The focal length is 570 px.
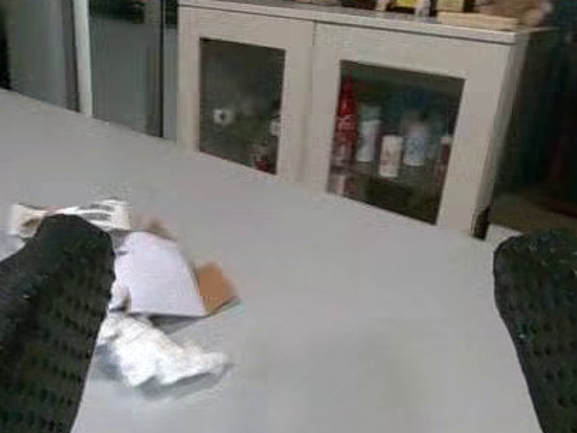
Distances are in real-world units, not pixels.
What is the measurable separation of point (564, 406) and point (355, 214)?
1.837ft

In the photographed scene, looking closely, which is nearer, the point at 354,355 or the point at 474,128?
the point at 354,355

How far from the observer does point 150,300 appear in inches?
16.03

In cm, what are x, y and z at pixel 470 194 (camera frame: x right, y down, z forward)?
(31.9, -3.9, 102.4)

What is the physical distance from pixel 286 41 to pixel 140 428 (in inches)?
36.82

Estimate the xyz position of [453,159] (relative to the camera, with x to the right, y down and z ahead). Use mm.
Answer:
(290, -101, 1022)

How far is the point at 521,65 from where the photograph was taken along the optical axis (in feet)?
3.276

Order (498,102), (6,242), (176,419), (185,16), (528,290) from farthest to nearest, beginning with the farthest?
(185,16)
(498,102)
(6,242)
(176,419)
(528,290)

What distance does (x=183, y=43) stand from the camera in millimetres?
1287

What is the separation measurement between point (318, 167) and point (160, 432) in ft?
2.927

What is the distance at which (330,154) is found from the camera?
1.159m

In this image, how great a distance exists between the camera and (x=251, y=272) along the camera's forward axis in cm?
50.1

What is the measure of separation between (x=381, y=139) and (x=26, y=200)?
759 millimetres

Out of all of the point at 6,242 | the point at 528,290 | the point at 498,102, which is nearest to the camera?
the point at 528,290

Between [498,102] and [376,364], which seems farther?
[498,102]

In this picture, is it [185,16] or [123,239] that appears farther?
[185,16]

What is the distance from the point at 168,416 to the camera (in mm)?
336

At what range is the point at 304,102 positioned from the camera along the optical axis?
115.3 cm

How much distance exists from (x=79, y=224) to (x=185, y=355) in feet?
0.960

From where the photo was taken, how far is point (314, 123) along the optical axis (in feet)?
3.789

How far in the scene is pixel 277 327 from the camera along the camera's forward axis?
1.404 ft

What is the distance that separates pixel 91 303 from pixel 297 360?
0.320m

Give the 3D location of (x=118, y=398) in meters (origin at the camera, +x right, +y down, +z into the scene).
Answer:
(-0.102, 0.109, 0.346)
